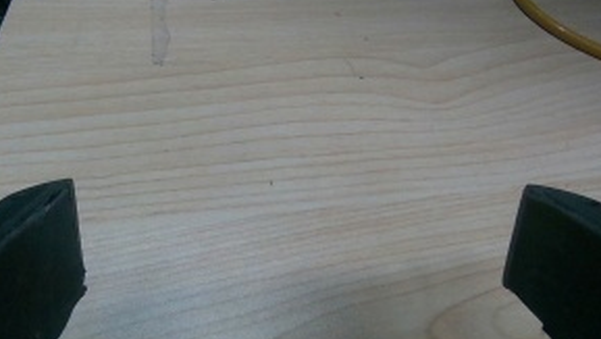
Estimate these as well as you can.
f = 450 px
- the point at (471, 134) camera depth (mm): 195
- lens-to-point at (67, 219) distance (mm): 81
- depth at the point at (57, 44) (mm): 219
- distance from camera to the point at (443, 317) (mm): 137
